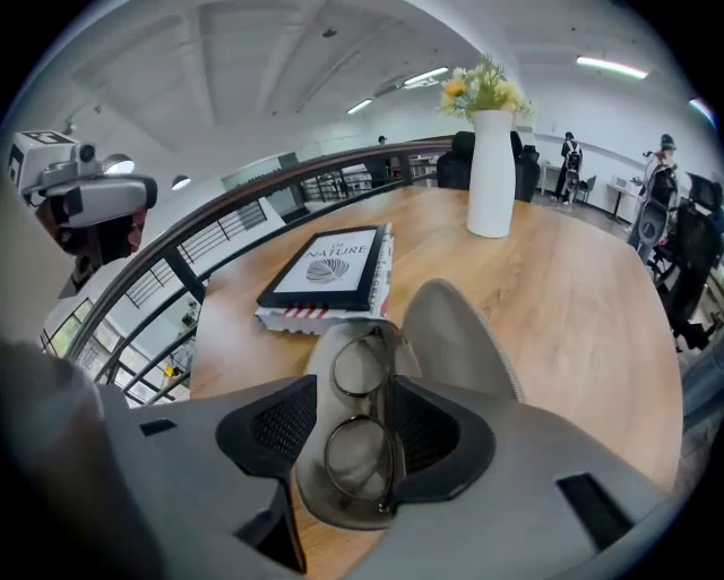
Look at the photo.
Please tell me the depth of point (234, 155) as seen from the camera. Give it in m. 3.804
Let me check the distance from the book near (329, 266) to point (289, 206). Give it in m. 7.437
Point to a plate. Not in frame.
